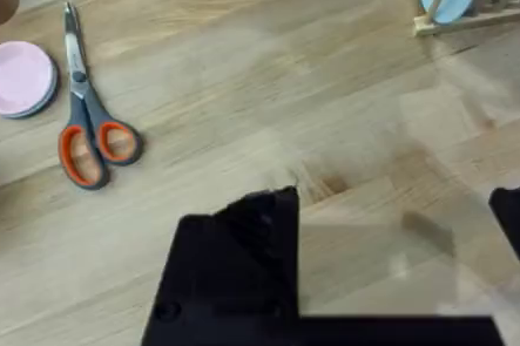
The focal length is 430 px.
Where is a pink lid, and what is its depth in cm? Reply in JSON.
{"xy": [13, 74], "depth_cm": 44.1}
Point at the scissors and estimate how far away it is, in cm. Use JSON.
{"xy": [92, 121], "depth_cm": 43.0}
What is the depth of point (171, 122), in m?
0.441
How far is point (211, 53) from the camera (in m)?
0.458
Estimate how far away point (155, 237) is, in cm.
41.5
